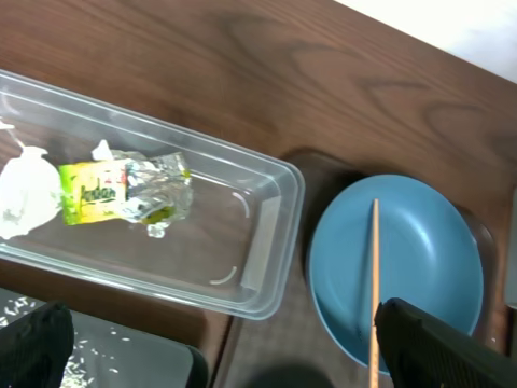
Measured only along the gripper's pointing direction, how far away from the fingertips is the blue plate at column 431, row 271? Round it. Looks like 26cm.
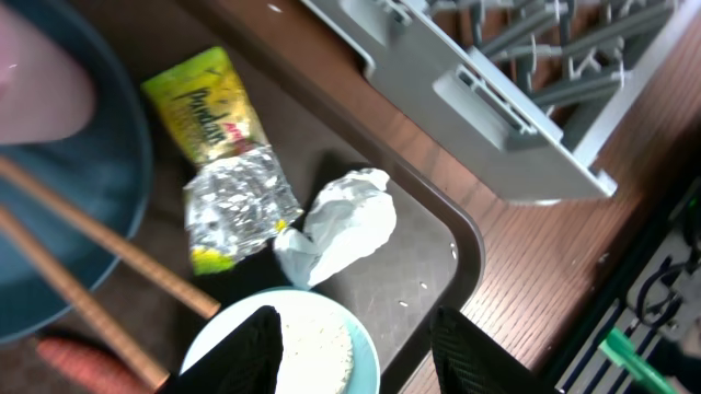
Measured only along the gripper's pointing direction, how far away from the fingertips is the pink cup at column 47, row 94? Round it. Looks like 10cm.
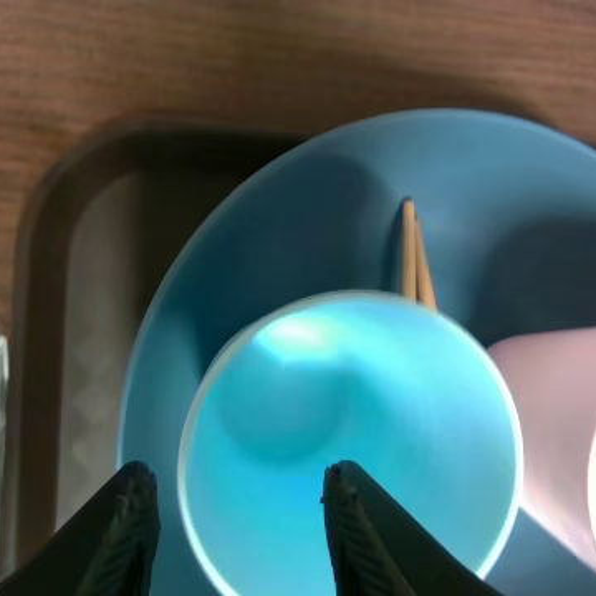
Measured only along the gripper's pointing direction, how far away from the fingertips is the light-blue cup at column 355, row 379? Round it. Looks like 8cm.
